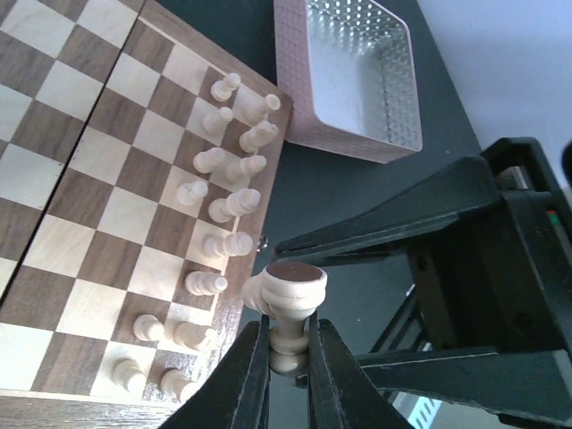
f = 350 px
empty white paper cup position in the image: no empty white paper cup in view
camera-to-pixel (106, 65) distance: 9.2 inches
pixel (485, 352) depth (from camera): 4.0 inches
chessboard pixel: (99, 206)
